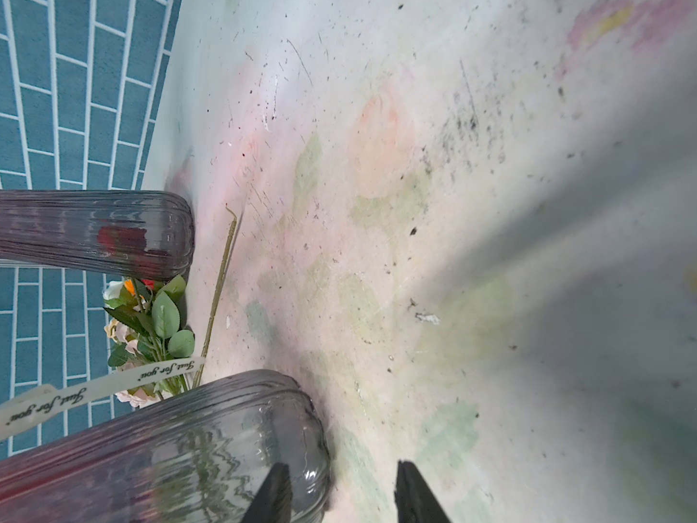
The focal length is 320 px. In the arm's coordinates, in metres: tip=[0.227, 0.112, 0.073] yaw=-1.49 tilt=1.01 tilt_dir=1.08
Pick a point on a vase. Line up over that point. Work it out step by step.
Vase: at (120, 232)
Spot straight below the gripper: (458, 425)
Offset right in the picture ≈ -0.349 m
Offset up in the picture ≈ 0.114 m
Picture right, in the arm's axes = (cos(yaw), sin(yaw)) = (cos(-1.49), sin(-1.49)) = (0.081, -0.997)
Picture up, in the arm's axes = (-sin(yaw), cos(yaw)) = (0.997, 0.081)
Move = offset right × picture right + offset up × picture up = -0.349 × (0.081, -0.997) + 0.114 × (0.997, 0.081) = (0.085, 0.357) m
New position = tip + move = (0.227, 0.112) + (0.085, 0.357) = (0.312, 0.469) m
Distance to move = √(0.085² + 0.357²) = 0.367 m
Lined up already (within 0.02 m)? 0.367 ≥ 0.02, so no
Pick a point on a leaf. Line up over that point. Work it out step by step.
Leaf: at (164, 312)
Spot straight below the gripper: (458, 425)
Offset right in the picture ≈ -0.373 m
Offset up in the picture ≈ 0.029 m
Picture right, in the arm's axes = (cos(yaw), sin(yaw)) = (cos(-1.49), sin(-1.49)) = (0.081, -0.997)
Picture up, in the arm's axes = (-sin(yaw), cos(yaw)) = (0.997, 0.081)
Move = offset right × picture right + offset up × picture up = -0.373 × (0.081, -0.997) + 0.029 × (0.997, 0.081) = (-0.001, 0.374) m
New position = tip + move = (0.227, 0.112) + (-0.001, 0.374) = (0.226, 0.486) m
Distance to move = √((-0.001)² + 0.374²) = 0.374 m
Lined up already (within 0.02 m)? 0.374 ≥ 0.02, so no
